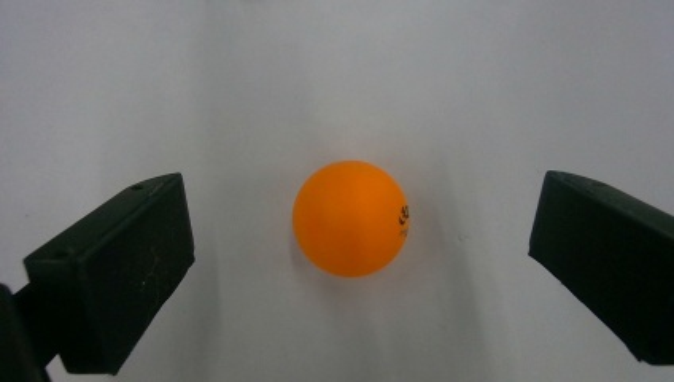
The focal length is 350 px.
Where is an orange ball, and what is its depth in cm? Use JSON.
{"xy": [350, 210], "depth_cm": 10.3}
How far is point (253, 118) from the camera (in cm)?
14.9
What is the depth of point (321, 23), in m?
0.155
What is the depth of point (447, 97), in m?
0.147
